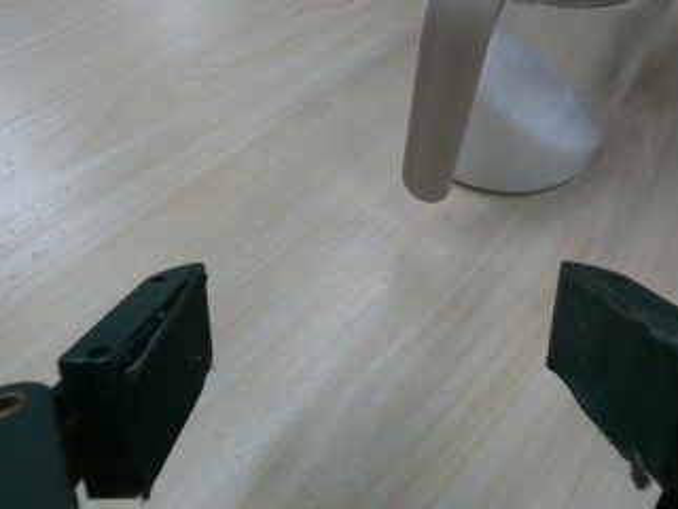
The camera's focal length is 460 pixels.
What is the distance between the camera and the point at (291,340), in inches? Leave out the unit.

6.0

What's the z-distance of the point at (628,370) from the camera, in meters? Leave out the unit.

0.074

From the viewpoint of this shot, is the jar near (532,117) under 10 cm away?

No

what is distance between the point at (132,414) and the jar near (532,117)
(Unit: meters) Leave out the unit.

0.154

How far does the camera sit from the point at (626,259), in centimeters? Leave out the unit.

16.4

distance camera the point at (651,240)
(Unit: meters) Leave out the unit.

0.169

